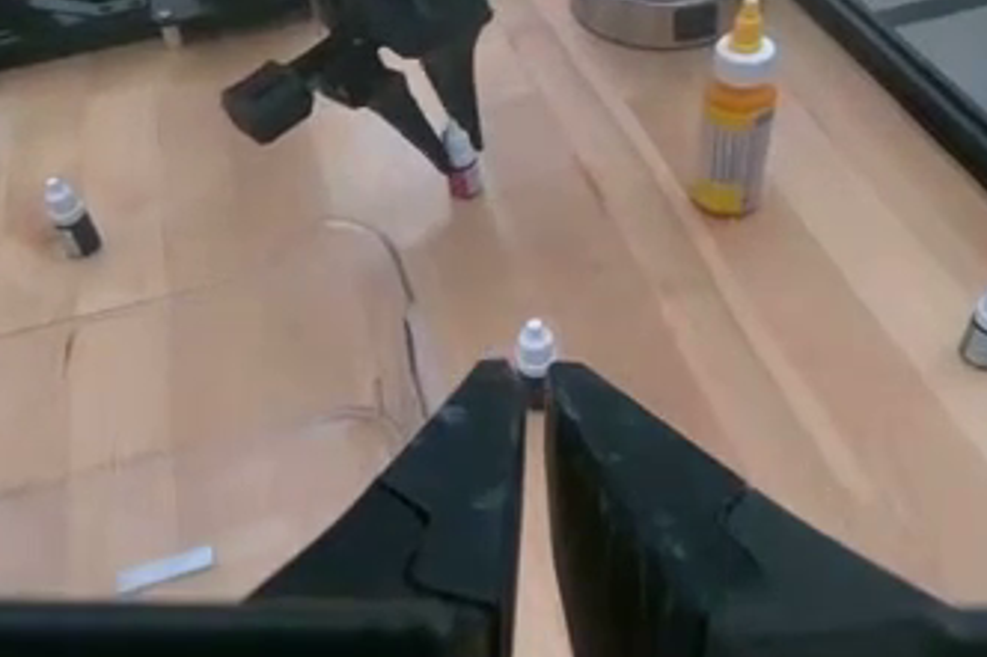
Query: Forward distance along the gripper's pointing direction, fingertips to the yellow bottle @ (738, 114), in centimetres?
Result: 35.7 centimetres.
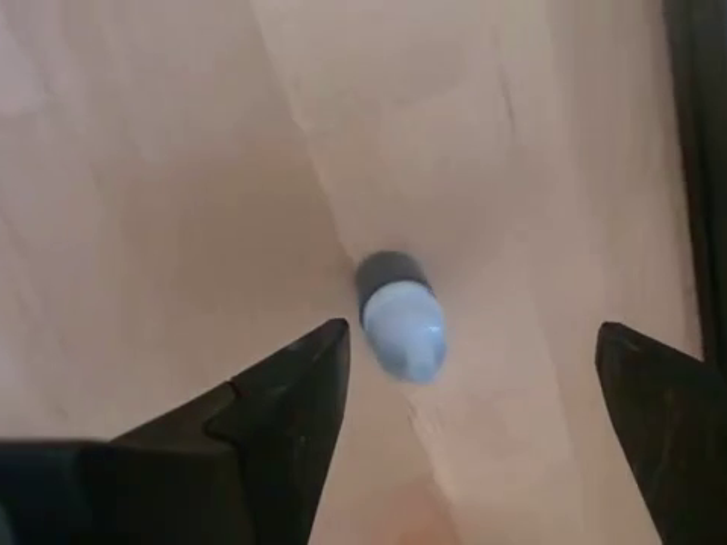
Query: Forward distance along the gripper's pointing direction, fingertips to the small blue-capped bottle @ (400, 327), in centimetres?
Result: 1.1 centimetres.
